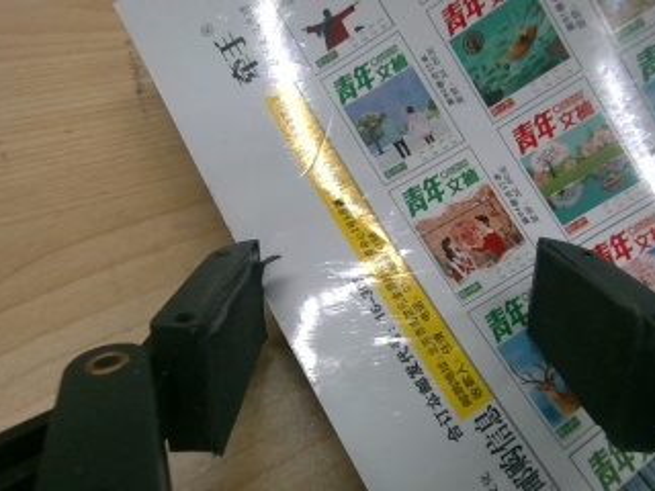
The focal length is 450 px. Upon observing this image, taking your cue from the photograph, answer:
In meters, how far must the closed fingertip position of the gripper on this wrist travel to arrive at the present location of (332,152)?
0.036

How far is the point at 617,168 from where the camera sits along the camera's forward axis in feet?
0.351

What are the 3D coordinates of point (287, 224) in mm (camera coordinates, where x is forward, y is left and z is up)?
(101, 9, 5)

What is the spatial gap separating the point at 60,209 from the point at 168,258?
36 mm

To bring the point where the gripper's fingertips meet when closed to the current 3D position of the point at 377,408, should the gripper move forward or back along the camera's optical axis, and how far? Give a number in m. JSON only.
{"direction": "back", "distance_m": 0.022}

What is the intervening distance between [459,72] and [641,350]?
0.078 meters

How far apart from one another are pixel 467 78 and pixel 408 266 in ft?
0.167

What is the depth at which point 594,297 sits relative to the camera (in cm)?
7.1

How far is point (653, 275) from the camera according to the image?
0.095 metres

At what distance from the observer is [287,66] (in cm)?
12.4

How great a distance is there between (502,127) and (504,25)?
27mm

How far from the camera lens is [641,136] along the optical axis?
0.393 feet

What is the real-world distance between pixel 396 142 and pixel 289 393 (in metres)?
0.066

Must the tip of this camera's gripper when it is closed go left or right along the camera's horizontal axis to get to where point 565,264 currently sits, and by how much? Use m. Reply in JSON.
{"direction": "right", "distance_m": 0.028}

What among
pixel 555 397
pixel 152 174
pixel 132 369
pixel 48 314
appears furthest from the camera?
pixel 152 174

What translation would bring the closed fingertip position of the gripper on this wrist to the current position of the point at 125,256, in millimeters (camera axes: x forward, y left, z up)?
(12, 71, 4)

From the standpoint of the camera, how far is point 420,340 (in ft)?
0.314

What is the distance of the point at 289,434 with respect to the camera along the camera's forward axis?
0.346 feet

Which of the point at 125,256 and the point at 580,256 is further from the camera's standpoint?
the point at 125,256

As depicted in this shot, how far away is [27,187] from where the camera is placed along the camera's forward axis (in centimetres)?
13.4

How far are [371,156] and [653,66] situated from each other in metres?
0.084

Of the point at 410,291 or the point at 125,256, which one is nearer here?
the point at 410,291

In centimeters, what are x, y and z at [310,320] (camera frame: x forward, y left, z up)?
(9.5, 0.4, -1.6)

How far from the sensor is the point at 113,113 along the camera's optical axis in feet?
0.493

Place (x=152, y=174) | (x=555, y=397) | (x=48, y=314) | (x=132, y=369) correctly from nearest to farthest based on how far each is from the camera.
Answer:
(x=132, y=369)
(x=555, y=397)
(x=48, y=314)
(x=152, y=174)

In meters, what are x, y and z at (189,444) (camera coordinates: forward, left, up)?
(0.068, 0.021, -0.030)

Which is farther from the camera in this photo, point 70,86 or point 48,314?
point 70,86
